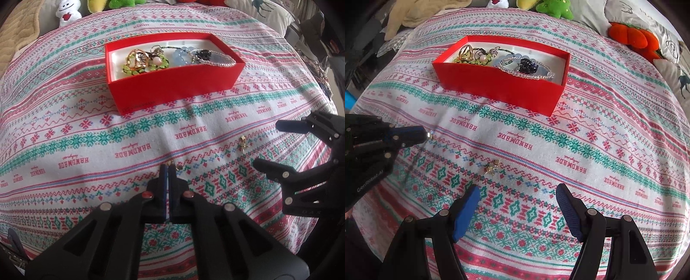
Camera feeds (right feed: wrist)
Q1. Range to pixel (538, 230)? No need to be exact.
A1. 116 mm

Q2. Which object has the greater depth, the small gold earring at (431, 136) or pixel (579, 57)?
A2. pixel (579, 57)

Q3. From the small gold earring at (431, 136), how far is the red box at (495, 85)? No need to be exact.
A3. 106 mm

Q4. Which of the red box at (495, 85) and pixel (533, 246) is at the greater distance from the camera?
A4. the red box at (495, 85)

